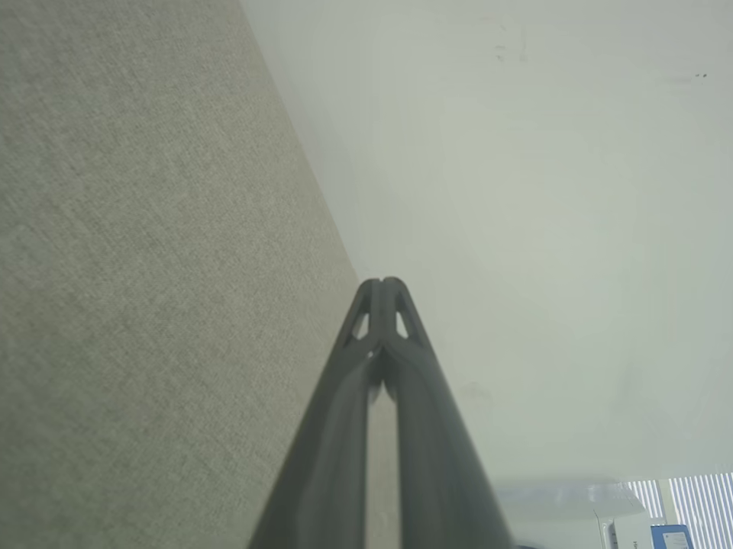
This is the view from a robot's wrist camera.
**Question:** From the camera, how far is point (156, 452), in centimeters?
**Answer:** 17.1 cm.

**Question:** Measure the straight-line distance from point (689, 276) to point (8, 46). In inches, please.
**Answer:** 35.2 in.

